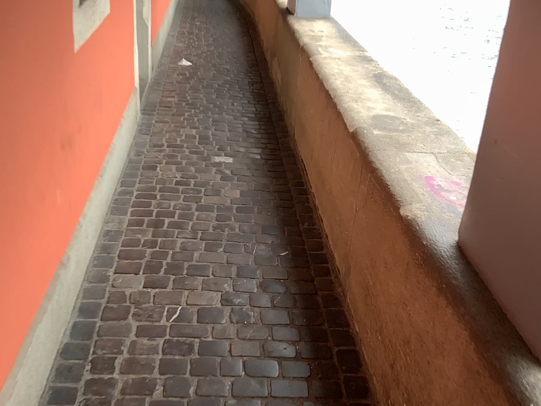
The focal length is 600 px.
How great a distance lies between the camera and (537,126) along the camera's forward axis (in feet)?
3.75

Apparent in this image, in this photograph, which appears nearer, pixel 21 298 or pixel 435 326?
pixel 435 326

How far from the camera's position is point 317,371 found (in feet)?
6.35

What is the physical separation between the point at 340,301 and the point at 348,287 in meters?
0.08

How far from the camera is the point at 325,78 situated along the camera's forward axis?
9.90 feet

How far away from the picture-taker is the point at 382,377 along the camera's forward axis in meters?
1.81

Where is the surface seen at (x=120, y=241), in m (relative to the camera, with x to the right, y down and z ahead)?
(-0.64, 0.17, 2.58)

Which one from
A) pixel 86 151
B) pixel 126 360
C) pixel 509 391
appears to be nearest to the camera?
pixel 509 391

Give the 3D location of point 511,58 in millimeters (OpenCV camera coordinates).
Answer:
(499, -298, 1230)

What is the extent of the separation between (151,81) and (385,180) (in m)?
3.41

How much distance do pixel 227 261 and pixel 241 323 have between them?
43cm

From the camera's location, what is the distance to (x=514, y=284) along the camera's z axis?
3.97ft

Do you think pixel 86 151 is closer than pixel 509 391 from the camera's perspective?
No

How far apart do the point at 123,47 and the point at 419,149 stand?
1.76m

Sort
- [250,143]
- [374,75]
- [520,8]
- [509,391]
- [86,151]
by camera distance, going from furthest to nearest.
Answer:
[250,143] → [374,75] → [86,151] → [520,8] → [509,391]

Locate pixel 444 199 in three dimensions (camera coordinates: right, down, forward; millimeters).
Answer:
(511, -10, 1761)

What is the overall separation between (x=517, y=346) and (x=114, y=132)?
2285 millimetres

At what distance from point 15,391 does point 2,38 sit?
2.77ft

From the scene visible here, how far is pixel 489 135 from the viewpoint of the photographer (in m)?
1.35

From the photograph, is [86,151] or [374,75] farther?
[374,75]

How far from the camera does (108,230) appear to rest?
2.65 m

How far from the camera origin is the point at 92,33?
2.37 meters

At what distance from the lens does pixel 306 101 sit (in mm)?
3466
